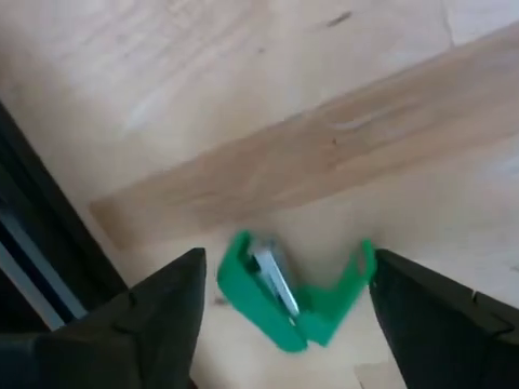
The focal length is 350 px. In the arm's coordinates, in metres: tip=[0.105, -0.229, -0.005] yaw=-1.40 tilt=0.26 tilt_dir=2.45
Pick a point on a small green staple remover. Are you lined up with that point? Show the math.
Small green staple remover: at (289, 294)
Going straight down, the gripper lands at: (284, 259)
Offset right in the picture ≈ 0.002 m
Offset up in the picture ≈ -0.010 m
Picture right, in the arm's axes = (cos(yaw), sin(yaw)) = (cos(-1.40), sin(-1.40)) = (0.170, -0.985)
Picture up, in the arm's axes = (-sin(yaw), cos(yaw)) = (0.985, 0.170)
Move = offset right × picture right + offset up × picture up = 0.002 × (0.170, -0.985) + (-0.010) × (0.985, 0.170) = (-0.010, -0.004) m
New position = tip + move = (0.105, -0.229) + (-0.010, -0.004) = (0.095, -0.233) m
Length of the move = √((-0.010)² + (-0.004)²) = 0.011 m
Lined up (within 0.02 m)? 0.011 < 0.02, so yes
